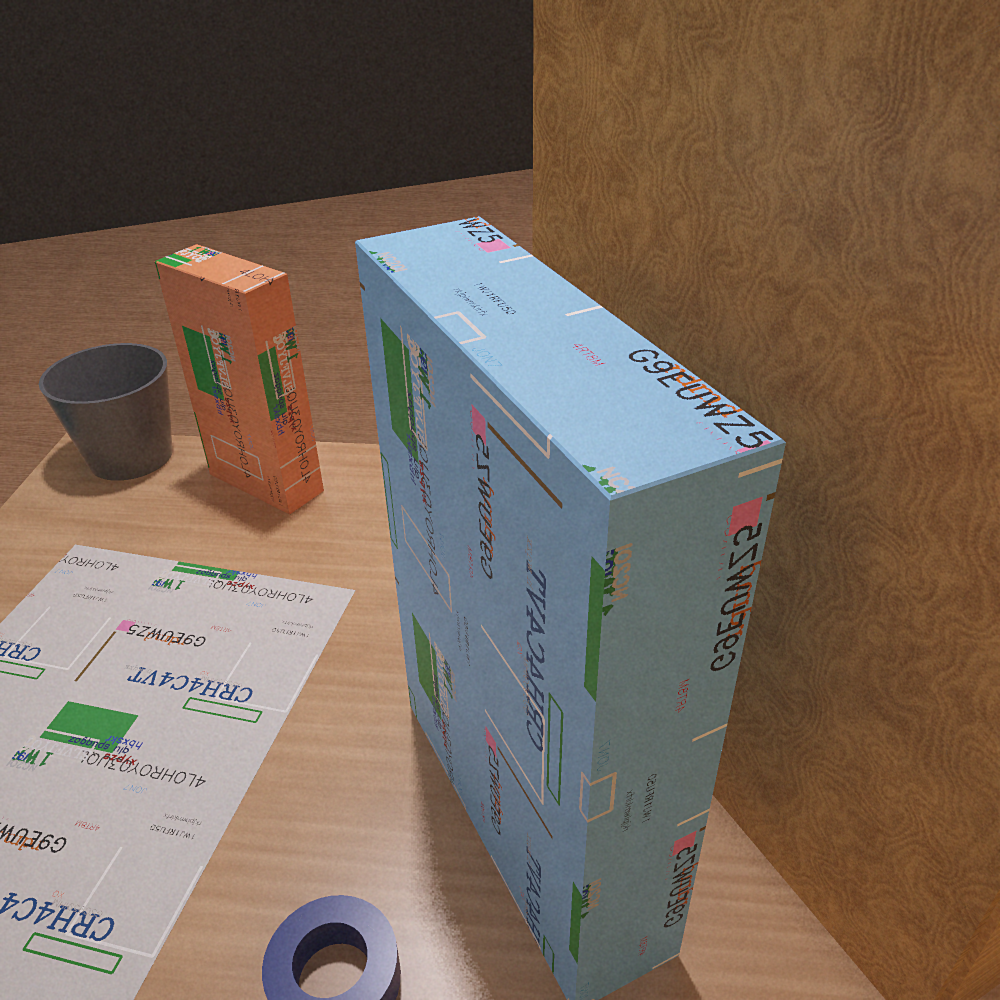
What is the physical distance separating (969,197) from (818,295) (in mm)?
63

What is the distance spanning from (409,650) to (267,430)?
0.726 ft

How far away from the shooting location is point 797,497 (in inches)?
13.39

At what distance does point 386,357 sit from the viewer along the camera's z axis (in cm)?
35.8

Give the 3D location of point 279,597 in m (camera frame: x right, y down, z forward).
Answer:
(-0.144, 0.064, 0.592)

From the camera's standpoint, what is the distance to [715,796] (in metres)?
0.467

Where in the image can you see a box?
(563, 581)

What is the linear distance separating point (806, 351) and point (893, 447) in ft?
0.149

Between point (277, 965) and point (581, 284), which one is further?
point (581, 284)

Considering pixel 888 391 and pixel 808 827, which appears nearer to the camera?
pixel 888 391

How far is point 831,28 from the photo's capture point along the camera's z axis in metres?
0.264

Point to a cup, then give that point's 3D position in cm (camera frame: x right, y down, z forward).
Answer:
(119, 422), at (-27.7, -5.6, 66.1)

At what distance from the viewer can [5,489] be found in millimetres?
1816

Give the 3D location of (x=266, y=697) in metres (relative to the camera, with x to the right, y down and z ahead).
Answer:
(-0.135, 0.114, 0.526)

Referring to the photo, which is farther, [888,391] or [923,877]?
[923,877]

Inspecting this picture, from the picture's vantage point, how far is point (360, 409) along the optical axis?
6.669 ft

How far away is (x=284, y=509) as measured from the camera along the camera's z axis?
661mm

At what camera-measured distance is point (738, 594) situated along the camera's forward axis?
0.874 feet

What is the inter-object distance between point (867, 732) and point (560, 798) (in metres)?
0.122
